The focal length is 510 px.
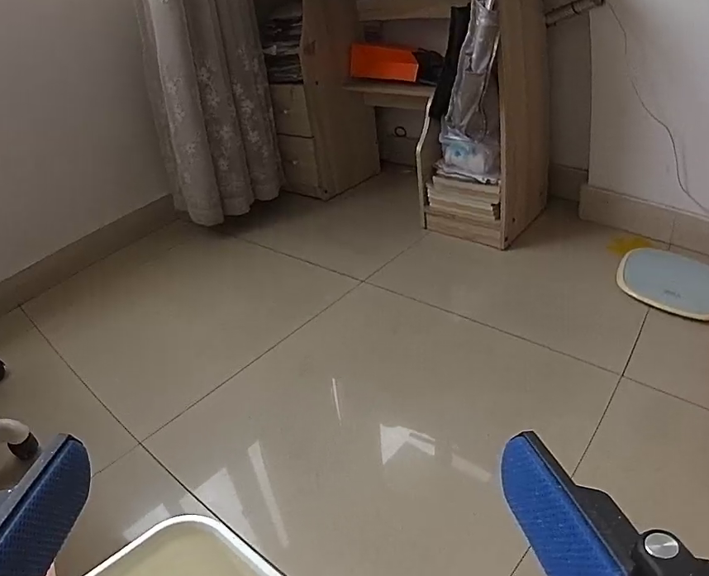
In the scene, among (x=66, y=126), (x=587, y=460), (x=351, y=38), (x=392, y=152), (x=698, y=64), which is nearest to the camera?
(x=587, y=460)

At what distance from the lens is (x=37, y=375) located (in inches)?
37.25

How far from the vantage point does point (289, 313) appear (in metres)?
1.062

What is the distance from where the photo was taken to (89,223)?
1.335 metres

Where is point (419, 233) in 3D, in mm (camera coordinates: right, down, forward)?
(168, -140, 1306)

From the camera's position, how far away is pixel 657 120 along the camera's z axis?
3.325ft

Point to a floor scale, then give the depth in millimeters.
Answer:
(673, 283), 968 millimeters

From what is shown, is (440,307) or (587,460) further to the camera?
(440,307)

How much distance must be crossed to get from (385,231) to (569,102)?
616 millimetres

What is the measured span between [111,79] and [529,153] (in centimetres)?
114.7

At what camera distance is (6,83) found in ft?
3.359

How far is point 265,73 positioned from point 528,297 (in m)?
0.943

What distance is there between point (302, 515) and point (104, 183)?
113.6 centimetres

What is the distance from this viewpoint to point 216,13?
115.6cm

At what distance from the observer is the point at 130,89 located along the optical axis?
1308 millimetres

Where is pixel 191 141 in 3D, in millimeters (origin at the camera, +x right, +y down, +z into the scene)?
(-417, -384, 1241)

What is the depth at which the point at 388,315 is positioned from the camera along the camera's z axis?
3.356 ft

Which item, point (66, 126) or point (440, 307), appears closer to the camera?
point (440, 307)
